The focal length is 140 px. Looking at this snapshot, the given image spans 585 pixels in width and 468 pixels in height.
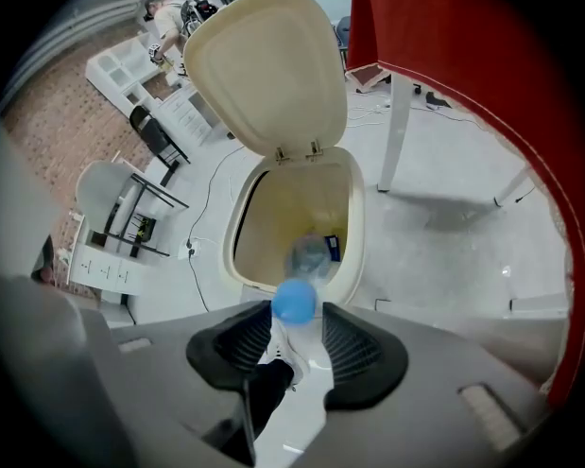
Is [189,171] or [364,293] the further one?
[189,171]

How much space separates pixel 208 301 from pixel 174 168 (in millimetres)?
2035

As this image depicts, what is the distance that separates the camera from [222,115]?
0.540 ft

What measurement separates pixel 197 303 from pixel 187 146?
175.3 cm

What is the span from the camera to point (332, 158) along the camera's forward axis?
215mm

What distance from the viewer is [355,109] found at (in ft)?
2.729

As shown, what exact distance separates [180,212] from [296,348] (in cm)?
137.0

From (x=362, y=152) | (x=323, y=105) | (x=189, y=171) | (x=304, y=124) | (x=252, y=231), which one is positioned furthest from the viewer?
(x=189, y=171)

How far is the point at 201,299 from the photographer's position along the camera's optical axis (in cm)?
68.6

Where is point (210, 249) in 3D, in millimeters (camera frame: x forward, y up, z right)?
(789, -91, -493)

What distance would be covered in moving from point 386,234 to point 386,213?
93mm

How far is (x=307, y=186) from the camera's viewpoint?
0.992 ft

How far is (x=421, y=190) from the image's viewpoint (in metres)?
0.493

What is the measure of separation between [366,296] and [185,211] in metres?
1.393

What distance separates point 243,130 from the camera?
19.3cm

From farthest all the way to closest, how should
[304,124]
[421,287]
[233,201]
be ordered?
[233,201] > [421,287] > [304,124]

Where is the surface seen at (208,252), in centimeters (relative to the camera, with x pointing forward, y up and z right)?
(78.4, -11.3, -50.3)

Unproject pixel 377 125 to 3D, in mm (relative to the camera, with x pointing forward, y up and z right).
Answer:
(705, 705, 547)

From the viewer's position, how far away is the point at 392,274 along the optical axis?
44.2 cm

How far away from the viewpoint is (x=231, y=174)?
0.991 meters

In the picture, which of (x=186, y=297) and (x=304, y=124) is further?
(x=186, y=297)

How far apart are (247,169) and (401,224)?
97.4 centimetres
